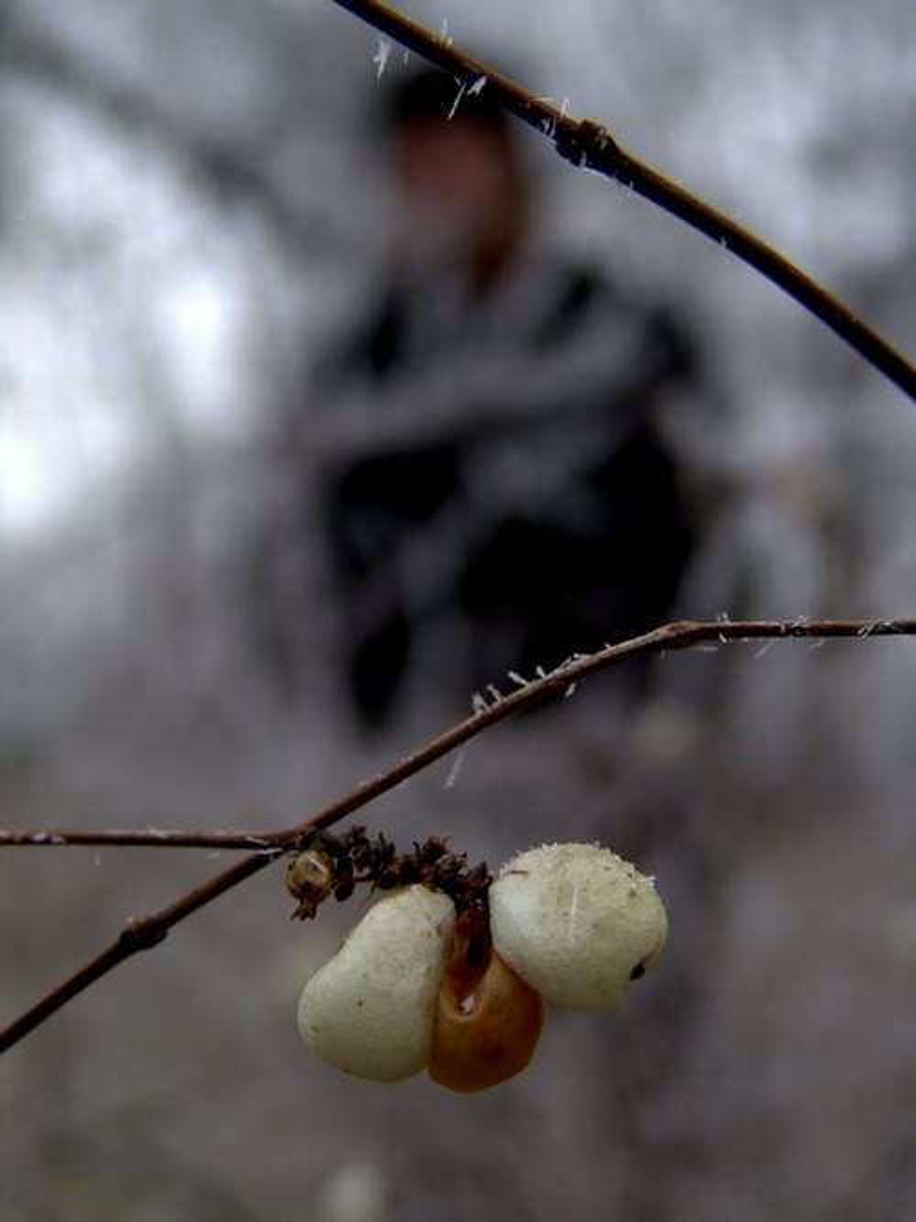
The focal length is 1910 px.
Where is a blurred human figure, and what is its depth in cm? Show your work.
Pixel: (491, 433)
Edges: (480, 92), (502, 680)
Span in the image = sqrt((502 - 480)**2 + (680 - 92)**2) = 588 px
Actual span ~ 80.0 cm
Depth = focal length * actual span / span in the image = 1910 * 80.0 / 588 = 259.9 cm
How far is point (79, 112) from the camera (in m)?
2.875
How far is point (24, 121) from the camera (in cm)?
289.8
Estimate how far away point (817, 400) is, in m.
2.459
